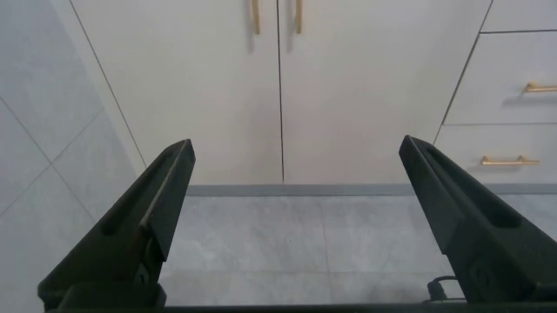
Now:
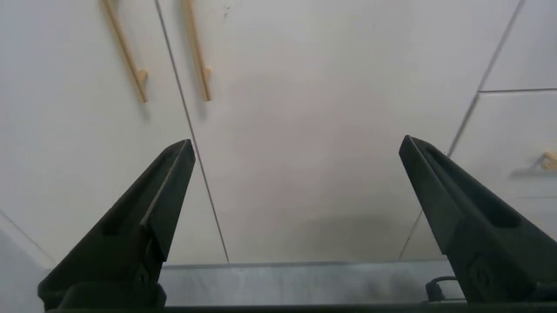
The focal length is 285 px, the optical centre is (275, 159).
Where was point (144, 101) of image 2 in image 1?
[257, 33]
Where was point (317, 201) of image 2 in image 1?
[361, 121]
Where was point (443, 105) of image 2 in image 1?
[454, 42]
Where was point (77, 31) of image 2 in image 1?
out of view
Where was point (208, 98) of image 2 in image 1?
[299, 31]
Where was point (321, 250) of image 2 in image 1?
[358, 172]
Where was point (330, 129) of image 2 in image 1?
[377, 59]
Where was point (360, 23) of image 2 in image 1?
out of view
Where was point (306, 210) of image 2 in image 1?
[352, 130]
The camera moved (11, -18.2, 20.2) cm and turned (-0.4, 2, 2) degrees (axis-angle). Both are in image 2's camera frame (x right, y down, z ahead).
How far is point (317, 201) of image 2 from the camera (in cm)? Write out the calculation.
Match in image 1: (361, 121)
Lens distortion: small
Corrected for the turn = (361, 121) rotated by (0.4, -2, -2) degrees = (349, 117)
Disparity in y = 117 − 201 = -84 px
Pixels from centre = 117 − 159 = -42 px
Depth = (focal length × move down − pixels from centre × move ahead) / disparity = (285 × (-18.2) − (-42) × 20.2) / (-84) = (-5187 − (-848.4)) / (-84) = -4338.6 / (-84) = 51.7 cm
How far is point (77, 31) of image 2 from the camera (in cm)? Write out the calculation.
Match in image 1: out of view, so can't triangulate
Estimated depth ≈ 30.4 cm
